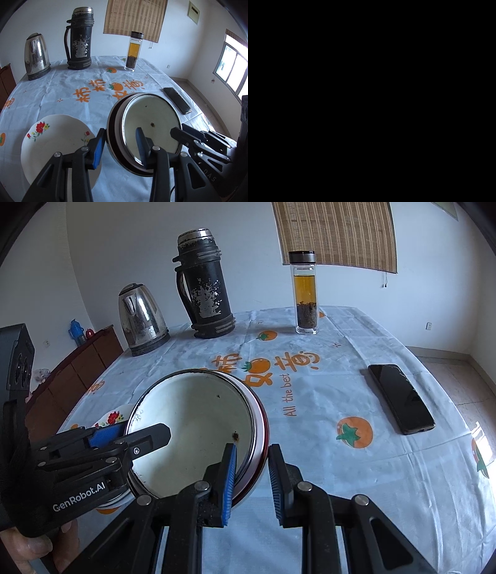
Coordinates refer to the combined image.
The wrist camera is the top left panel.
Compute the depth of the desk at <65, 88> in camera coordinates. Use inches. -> 12.2 in
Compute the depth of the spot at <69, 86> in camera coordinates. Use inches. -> 12.7 in
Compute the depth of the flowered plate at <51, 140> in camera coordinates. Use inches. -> 6.3 in
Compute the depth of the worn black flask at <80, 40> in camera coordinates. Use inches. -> 12.7 in
